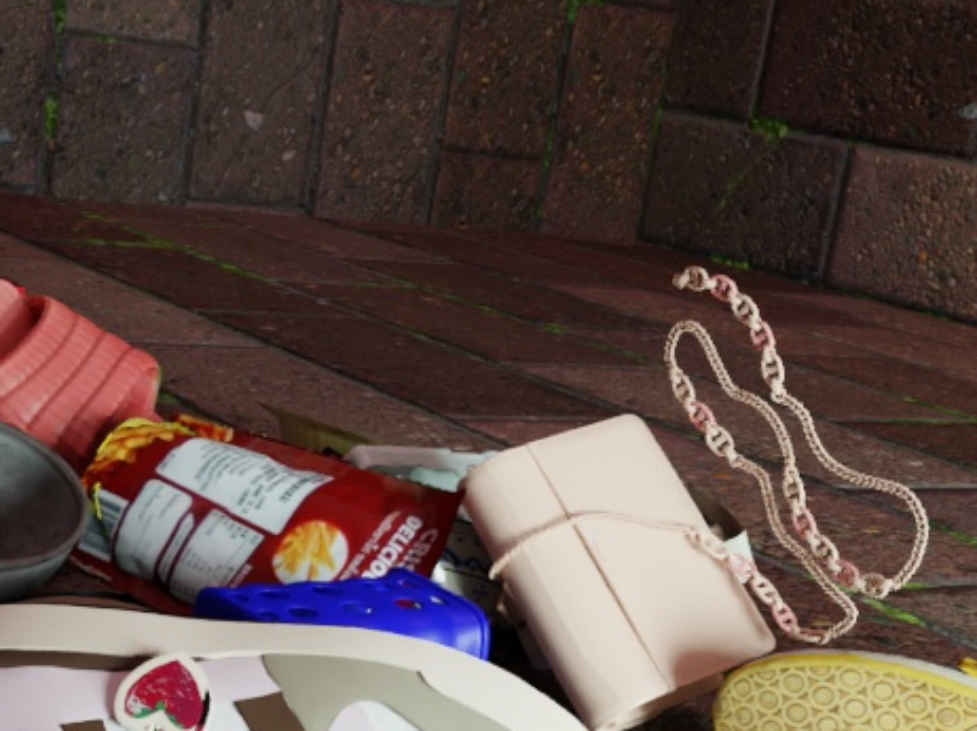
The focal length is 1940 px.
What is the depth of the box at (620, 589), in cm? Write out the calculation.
Opposite edges: (495, 575), (762, 575)
True size ≈ 16.0 cm
Size in the image = 762 − 495 = 267 px
Distance from the camera = focal length × true size / size in the image = 1940 × 16.0 / 267 = 116.3 cm
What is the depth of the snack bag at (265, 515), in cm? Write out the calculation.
Opposite edges: (81, 474), (433, 571)
True size ≈ 19.5 cm
Size in the image = √((433 − 81)² + (571 − 474)²) = 365 px
Distance from the camera = focal length × true size / size in the image = 1940 × 19.5 / 365 = 103.6 cm
